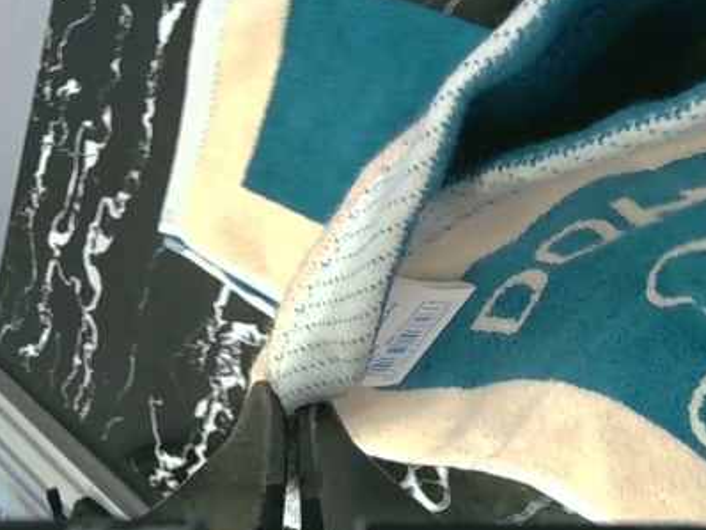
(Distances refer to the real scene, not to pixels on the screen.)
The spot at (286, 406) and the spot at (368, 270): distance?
Straight line: 3.0 cm.
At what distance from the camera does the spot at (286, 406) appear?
12.4 cm from the camera.
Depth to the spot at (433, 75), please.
It's roughly 33.8 cm from the lens.
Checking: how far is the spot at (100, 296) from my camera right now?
The depth is 49.0 cm.
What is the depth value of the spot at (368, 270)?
11.6 cm, roughly.
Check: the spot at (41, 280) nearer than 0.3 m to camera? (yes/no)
no
